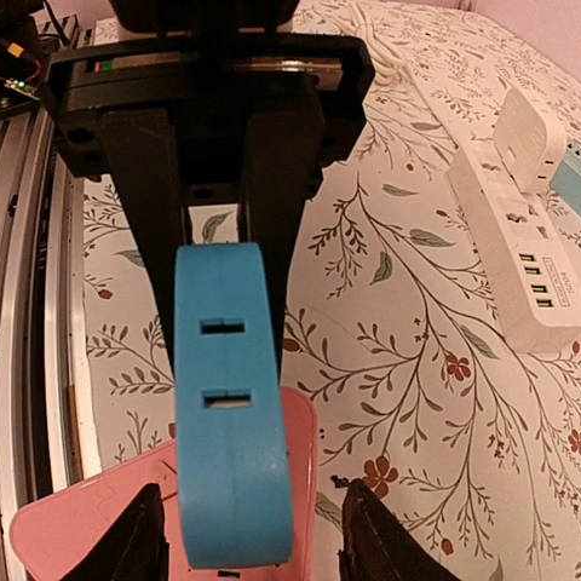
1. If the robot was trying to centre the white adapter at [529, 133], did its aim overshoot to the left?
yes
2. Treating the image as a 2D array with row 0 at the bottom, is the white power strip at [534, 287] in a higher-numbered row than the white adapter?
no
